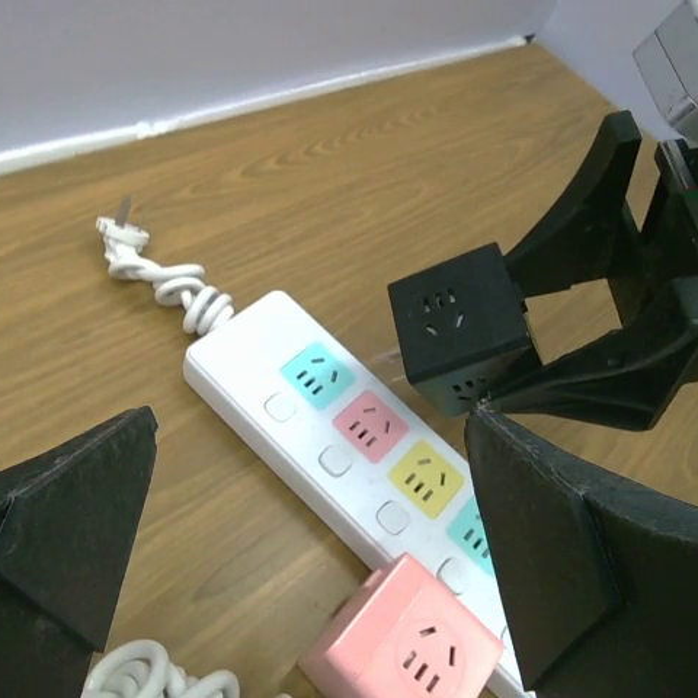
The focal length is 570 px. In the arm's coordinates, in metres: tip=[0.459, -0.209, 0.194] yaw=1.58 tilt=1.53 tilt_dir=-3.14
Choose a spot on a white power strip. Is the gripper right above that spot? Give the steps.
White power strip: pixel (378, 476)
Where the gripper would land: (240, 589)
Offset right in the picture ~ 0.065 m
Offset up in the picture ~ 0.053 m
Picture right, in the arm's axes = (cos(yaw), sin(yaw)) = (cos(1.58), sin(1.58)) = (-0.009, 1.000)
Picture up, in the arm's axes = (-sin(yaw), cos(yaw)) = (-1.000, -0.009)
Move = offset right * picture right + offset up * picture up = 0.065 * (-0.009, 1.000) + 0.053 * (-1.000, -0.009) = (-0.054, 0.065) m
Target = tip + move = (0.459, -0.209) + (-0.054, 0.065) = (0.405, -0.144) m
Distance to move = sqrt((-0.054)**2 + 0.065**2) = 0.085 m
Lined up (within 0.02 m)? 0.085 >= 0.02, so no
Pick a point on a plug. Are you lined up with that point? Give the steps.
Plug: pixel (460, 309)
Where the gripper would land: (240, 589)
Offset right in the picture ~ 0.079 m
Offset up in the picture ~ 0.099 m
Picture right, in the arm's axes = (cos(yaw), sin(yaw)) = (cos(1.58), sin(1.58)) = (-0.009, 1.000)
Picture up, in the arm's axes = (-sin(yaw), cos(yaw)) = (-1.000, -0.009)
Move = offset right * picture right + offset up * picture up = 0.079 * (-0.009, 1.000) + 0.099 * (-1.000, -0.009) = (-0.100, 0.078) m
Target = tip + move = (0.459, -0.209) + (-0.100, 0.078) = (0.359, -0.131) m
Distance to move = sqrt((-0.100)**2 + 0.078**2) = 0.127 m
Lined up (within 0.02 m)? 0.127 >= 0.02, so no
